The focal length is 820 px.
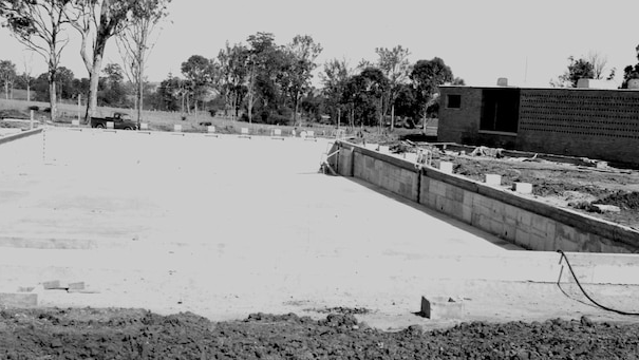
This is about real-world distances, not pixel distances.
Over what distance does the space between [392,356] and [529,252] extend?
419cm

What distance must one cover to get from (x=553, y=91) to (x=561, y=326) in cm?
3079

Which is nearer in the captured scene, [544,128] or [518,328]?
[518,328]

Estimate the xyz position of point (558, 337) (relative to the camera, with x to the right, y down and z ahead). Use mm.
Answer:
(2366, 1559, 8075)

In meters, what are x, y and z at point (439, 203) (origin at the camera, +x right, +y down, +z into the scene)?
(3.06, 0.59, 20.72)

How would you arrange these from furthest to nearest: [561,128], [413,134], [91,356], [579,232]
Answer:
1. [413,134]
2. [561,128]
3. [579,232]
4. [91,356]

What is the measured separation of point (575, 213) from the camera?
14130 mm

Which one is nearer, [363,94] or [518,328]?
[518,328]

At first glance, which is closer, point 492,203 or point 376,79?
point 492,203

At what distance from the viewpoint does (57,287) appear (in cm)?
997

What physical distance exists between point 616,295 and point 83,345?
269 inches

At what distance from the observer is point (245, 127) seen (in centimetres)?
4951

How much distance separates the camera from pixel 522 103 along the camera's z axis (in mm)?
39351

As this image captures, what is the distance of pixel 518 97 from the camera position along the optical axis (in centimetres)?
4243

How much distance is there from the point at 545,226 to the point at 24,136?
2000 cm

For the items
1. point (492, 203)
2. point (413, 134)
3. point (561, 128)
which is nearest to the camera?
point (492, 203)

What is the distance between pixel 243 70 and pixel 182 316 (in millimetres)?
56110

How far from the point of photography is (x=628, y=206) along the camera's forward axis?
18786mm

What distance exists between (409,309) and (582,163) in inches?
985

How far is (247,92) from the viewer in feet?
212

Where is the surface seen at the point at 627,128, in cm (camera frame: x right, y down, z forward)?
(1279, -215, 3371)

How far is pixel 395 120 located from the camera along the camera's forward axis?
220ft

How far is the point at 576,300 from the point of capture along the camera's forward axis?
34.8 ft
